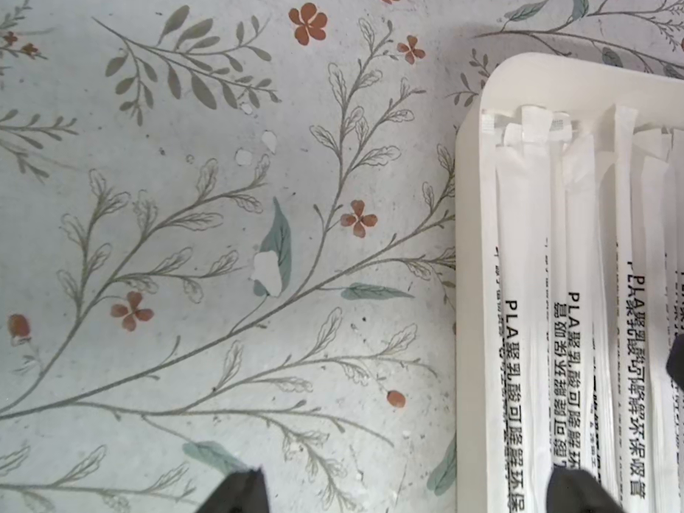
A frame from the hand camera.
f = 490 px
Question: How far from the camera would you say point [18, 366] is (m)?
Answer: 0.181 m

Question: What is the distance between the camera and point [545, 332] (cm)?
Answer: 19.8 cm

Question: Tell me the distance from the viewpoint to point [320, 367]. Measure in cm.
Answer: 19.5 cm

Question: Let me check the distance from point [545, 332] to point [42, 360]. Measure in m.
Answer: 0.179 m

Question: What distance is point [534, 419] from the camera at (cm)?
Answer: 19.4 cm

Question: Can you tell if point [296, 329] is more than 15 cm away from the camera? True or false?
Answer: true

